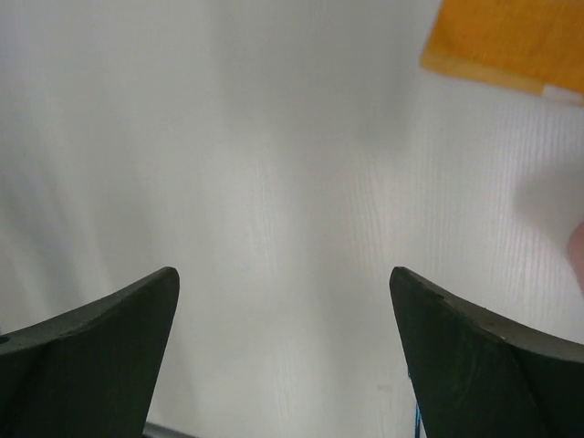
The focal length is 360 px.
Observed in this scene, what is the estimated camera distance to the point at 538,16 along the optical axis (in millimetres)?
225

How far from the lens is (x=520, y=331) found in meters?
0.082

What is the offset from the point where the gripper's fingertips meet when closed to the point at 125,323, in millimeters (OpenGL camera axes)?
(-43, -8, 50)

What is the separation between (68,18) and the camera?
1.174ft

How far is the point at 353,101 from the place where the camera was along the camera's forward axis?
0.933ft

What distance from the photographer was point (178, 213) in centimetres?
39.3

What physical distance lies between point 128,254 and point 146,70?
225mm

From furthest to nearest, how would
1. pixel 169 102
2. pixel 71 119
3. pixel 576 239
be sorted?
pixel 71 119, pixel 169 102, pixel 576 239

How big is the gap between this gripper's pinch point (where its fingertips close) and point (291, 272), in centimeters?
21.9

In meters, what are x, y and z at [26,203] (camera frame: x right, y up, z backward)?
(-0.369, 0.027, -0.493)

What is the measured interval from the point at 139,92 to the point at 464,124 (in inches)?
11.87

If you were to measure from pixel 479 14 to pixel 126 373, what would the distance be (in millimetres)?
284

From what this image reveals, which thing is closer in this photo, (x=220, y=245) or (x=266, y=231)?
(x=266, y=231)

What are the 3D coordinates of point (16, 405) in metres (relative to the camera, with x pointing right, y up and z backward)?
(-0.047, -0.031, -0.061)

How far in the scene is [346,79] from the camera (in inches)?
11.05

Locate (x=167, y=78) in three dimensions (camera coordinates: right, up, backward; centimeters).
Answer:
(-11.9, 13.7, -33.8)

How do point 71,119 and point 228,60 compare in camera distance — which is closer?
point 228,60

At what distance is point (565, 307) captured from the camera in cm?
28.1

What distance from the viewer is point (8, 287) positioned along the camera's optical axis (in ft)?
1.960

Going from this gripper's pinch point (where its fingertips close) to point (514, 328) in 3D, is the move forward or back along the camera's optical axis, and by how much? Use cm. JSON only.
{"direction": "back", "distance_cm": 6.5}

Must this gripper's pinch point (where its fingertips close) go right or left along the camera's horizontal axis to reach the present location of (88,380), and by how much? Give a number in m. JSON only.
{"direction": "left", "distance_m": 0.043}

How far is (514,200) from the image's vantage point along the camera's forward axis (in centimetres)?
26.8

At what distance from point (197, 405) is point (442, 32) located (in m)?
0.540

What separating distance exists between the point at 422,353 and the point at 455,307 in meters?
0.025

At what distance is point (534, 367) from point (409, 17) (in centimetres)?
25.7

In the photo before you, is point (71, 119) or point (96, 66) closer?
point (96, 66)

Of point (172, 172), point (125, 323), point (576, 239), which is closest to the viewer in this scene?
point (125, 323)
